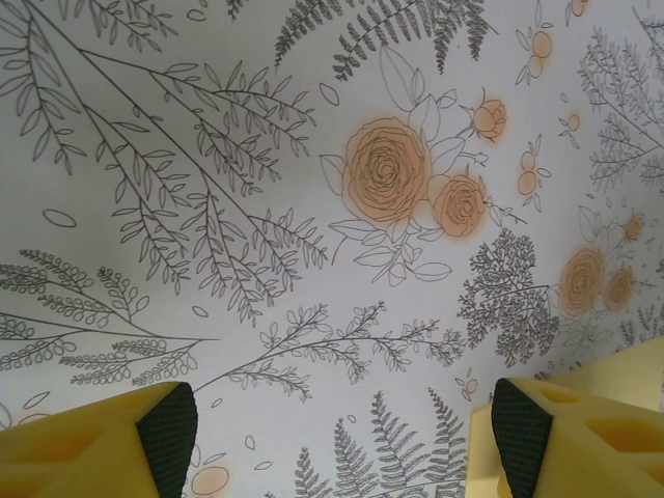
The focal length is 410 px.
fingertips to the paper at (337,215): 0.071 m.
